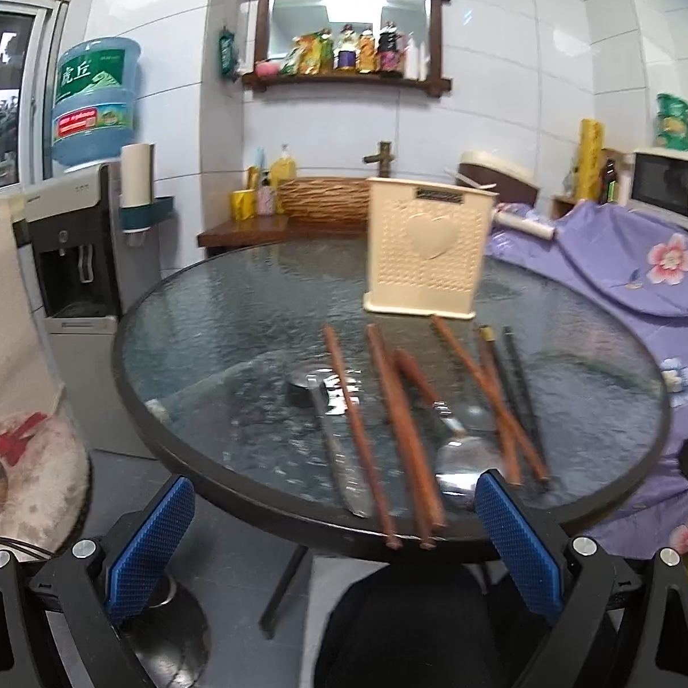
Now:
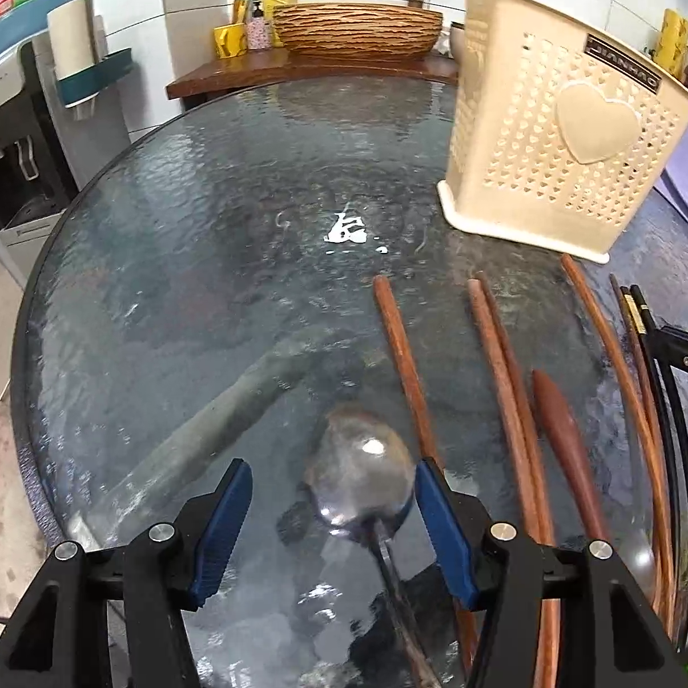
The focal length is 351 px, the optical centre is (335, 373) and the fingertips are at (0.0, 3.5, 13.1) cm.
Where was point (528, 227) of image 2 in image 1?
[410, 304]
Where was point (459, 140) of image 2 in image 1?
[369, 264]
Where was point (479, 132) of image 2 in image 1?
[371, 255]
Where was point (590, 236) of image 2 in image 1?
[450, 302]
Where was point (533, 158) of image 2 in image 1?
[402, 263]
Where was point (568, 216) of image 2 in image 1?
[432, 292]
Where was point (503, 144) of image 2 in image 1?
[384, 259]
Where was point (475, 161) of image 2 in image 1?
[373, 271]
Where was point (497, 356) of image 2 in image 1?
[377, 348]
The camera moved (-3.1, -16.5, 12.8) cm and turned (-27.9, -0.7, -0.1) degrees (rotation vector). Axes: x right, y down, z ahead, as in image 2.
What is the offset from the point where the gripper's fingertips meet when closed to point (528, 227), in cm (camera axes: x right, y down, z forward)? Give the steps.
Match in image 1: (410, 304)
Lens distortion: too large to triangulate
Depth ≈ 18.8 cm
Right of the camera ≈ 12.5 cm
Down from the camera ≈ -9.5 cm
From the fingertips = (right, down, depth) - fingertips = (12.5, -9.5, 18.8) - (0.0, 3.5, 13.1) = (12.5, -13.0, 5.7) cm
Is that point where the fingertips would close? no
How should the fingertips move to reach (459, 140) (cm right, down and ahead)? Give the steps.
Match in image 1: (369, 264)
Lens distortion: too large to triangulate
Depth ≈ 17.1 cm
Right of the camera ≈ 7.6 cm
Down from the camera ≈ -14.4 cm
From the fingertips = (right, down, depth) - fingertips = (7.6, -14.4, 17.1) - (0.0, 3.5, 13.1) = (7.6, -17.9, 4.0) cm
Is that point where the fingertips would close? no
